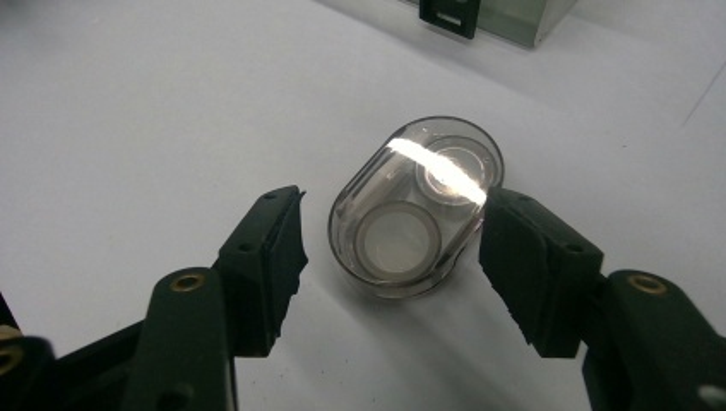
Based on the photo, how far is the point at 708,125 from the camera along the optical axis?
12.8cm

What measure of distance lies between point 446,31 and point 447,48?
11 mm

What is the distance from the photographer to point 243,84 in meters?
0.178

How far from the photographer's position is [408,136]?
109 mm

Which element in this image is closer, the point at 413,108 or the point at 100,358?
the point at 100,358

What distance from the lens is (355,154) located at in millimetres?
149

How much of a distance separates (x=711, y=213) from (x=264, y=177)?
155 mm

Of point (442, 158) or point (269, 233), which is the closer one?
point (269, 233)

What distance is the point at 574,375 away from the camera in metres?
0.104

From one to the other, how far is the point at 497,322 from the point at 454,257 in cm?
2.4

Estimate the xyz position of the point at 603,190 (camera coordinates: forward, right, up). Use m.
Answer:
(0.125, 0.082, 0.005)

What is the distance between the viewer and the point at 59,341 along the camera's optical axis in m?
0.137

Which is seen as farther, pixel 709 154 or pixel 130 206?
pixel 130 206

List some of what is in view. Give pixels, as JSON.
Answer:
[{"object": "small clear container", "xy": [415, 209]}]

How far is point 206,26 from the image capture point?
0.203 metres

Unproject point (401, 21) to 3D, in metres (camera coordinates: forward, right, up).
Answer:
(0.177, 0.019, 0.088)

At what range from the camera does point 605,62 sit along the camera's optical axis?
14.7 centimetres
